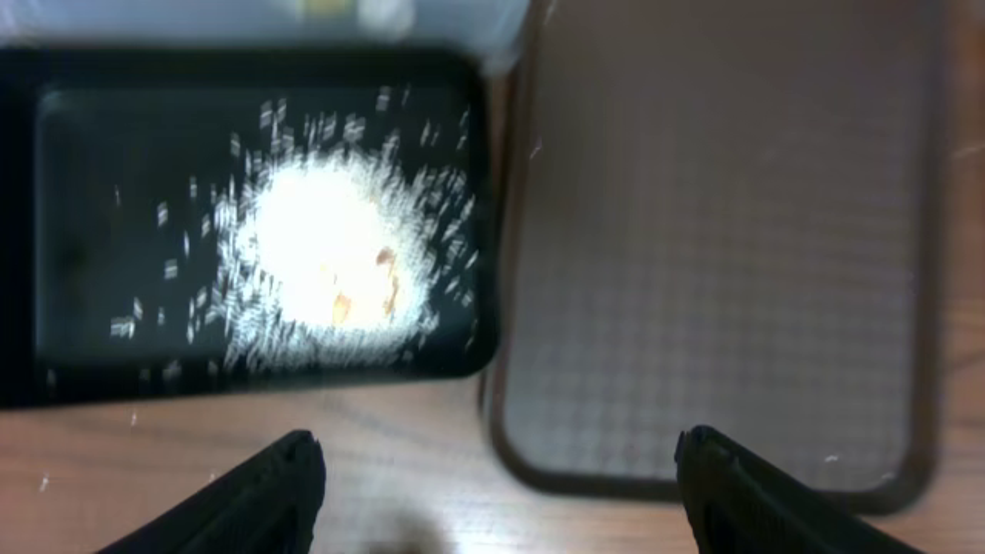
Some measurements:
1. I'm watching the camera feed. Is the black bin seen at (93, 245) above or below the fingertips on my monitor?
Above.
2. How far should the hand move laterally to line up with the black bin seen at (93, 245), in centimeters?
23.1 centimeters to the left.
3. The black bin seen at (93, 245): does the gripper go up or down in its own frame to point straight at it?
Down.
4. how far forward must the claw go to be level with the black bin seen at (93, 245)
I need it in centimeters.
19.1 centimeters.
